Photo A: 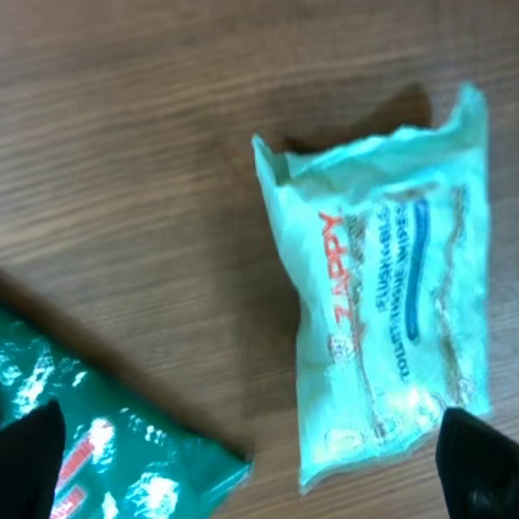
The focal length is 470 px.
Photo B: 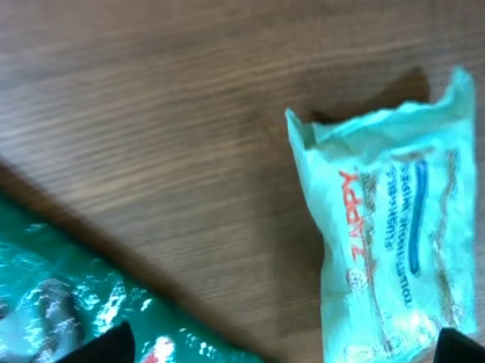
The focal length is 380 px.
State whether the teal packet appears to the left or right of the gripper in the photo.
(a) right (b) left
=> (a) right
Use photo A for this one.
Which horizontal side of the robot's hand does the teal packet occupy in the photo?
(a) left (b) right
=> (b) right
